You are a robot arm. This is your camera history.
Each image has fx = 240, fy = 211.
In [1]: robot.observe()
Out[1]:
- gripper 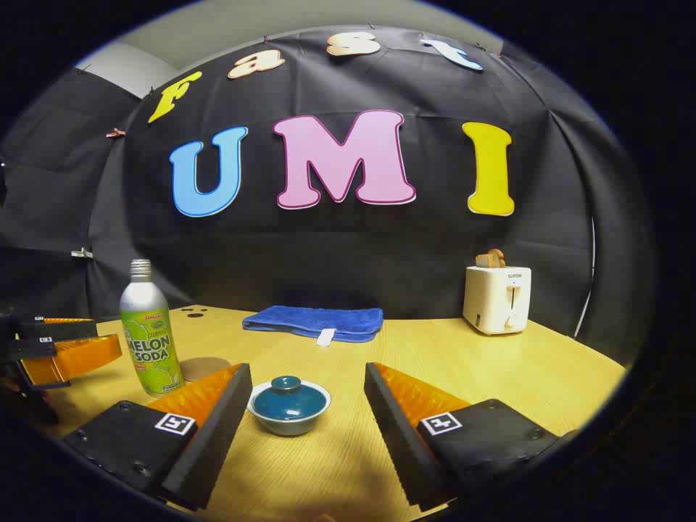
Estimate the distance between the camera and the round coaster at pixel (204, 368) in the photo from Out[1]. 0.285 m
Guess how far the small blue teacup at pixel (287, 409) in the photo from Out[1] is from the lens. 0.161 m
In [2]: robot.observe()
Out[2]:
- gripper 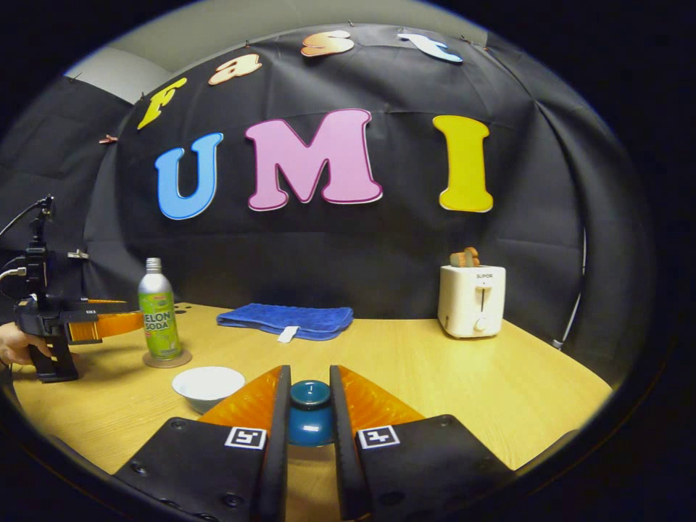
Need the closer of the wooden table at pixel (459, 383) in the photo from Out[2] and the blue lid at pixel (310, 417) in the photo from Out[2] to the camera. the blue lid
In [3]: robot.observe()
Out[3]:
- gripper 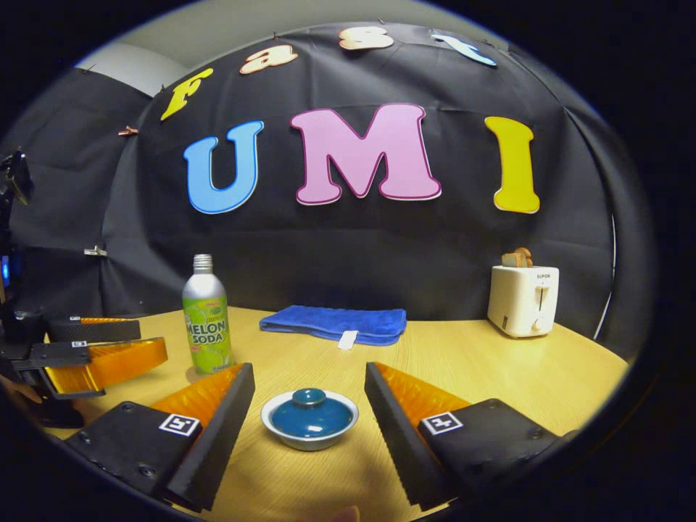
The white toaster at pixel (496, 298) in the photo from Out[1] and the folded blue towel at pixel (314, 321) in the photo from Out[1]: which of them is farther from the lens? the folded blue towel
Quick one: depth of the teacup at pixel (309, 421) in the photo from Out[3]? 0.139 m
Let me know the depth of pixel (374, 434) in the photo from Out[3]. 0.177 m
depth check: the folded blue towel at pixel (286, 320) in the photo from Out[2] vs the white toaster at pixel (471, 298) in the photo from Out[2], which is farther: the folded blue towel
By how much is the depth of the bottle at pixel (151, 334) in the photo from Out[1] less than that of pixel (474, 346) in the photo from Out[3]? 0.242 m
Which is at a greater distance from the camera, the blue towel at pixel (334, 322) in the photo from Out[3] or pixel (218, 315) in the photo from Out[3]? the blue towel at pixel (334, 322) in the photo from Out[3]
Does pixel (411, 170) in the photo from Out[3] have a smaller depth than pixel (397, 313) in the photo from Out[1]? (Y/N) Y
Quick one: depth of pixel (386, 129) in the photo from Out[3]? 0.530 m
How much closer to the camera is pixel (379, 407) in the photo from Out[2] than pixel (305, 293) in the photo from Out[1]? 0.619 m
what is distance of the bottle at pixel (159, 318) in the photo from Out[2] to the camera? 0.275 m
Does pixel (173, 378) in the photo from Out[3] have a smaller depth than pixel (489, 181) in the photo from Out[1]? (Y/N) Y
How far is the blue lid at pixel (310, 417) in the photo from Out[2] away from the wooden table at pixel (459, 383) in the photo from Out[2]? 0.281 m
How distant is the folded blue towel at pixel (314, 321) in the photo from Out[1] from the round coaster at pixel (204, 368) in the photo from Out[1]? 0.343 m
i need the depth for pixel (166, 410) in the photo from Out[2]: 0.155 m
